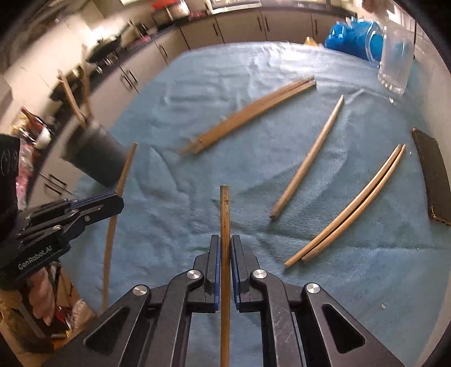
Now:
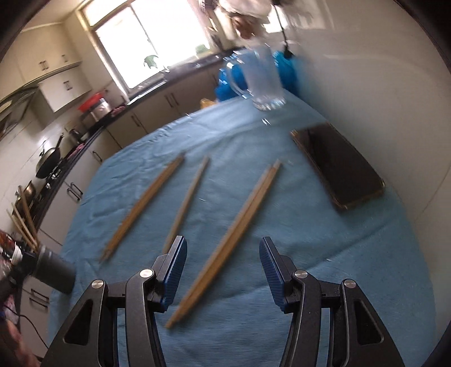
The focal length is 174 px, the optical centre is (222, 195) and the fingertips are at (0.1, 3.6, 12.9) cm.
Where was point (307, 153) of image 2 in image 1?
[420, 154]
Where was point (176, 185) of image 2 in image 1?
[309, 107]
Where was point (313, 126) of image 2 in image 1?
[426, 135]
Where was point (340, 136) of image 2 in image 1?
[441, 160]
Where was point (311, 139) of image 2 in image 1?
[426, 145]
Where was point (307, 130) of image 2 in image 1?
[422, 134]
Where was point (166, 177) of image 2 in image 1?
[294, 93]
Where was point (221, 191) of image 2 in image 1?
[359, 139]
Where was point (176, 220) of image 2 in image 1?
[317, 142]
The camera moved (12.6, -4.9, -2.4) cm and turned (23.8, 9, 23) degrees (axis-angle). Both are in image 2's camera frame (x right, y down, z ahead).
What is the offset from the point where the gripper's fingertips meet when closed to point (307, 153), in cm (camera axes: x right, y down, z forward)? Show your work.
Same point in image 1: (420, 154)
Lens distortion: too large to triangulate
Depth ≈ 22.3 cm
Right of the camera ≈ 12.3 cm
Down from the camera ≈ -6.0 cm
From the fingertips = (right, down, depth) − fingertips = (12.3, -6.0, 22.3) − (0.1, 3.6, 12.9) = (12.2, -9.6, 9.4) cm
Would closing now pinch that exact spot? no
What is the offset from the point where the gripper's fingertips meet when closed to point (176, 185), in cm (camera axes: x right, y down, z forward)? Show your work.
Same point in image 1: (309, 107)
Lens distortion: too large to triangulate
Depth ≈ 28.8 cm
Right of the camera = (x − centre x) × depth / focal length = (176 − 222) × 28.8 / 174 = -7.6 cm
Down from the camera = (y − centre y) × depth / focal length = (185 − 195) × 28.8 / 174 = -1.7 cm
From the fingertips = (right, down, depth) − fingertips = (-7.6, -1.7, 28.8) − (0.1, 3.6, 12.9) = (-7.7, -5.3, 15.9) cm
Would closing now pinch that exact spot? no
